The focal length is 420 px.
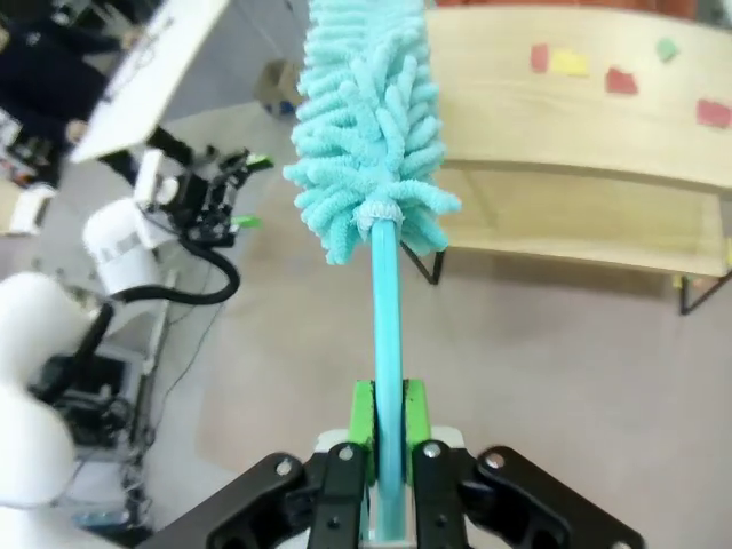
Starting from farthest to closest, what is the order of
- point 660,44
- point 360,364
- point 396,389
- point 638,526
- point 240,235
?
point 240,235 > point 360,364 > point 638,526 > point 660,44 > point 396,389

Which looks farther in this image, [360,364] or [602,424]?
[360,364]

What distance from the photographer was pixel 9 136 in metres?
2.028

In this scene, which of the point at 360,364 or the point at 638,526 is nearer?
the point at 638,526

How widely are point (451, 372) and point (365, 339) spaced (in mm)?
153

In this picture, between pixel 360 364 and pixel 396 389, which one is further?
pixel 360 364

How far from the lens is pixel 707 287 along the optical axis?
43.1 centimetres

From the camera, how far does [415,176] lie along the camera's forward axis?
153 mm

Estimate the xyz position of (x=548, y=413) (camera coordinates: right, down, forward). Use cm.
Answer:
(26.2, 17.1, 50.5)

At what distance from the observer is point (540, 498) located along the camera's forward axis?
84mm

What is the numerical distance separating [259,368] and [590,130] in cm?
66.9

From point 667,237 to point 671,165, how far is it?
170 millimetres

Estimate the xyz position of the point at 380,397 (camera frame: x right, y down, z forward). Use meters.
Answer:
(0.009, 0.037, 0.136)

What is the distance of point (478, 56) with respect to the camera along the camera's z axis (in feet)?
1.022

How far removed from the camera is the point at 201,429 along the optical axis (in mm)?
782

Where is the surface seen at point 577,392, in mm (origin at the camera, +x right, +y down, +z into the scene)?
(298, 143, 494)

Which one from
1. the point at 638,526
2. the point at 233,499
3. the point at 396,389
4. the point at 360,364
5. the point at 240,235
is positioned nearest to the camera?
the point at 233,499

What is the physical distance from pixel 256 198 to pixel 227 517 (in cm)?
87.7

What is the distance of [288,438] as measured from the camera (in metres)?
0.683

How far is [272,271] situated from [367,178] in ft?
2.246

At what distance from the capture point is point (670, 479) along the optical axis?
15.31 inches

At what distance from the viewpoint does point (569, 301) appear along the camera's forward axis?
1.750ft

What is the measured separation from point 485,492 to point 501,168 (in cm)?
25.3
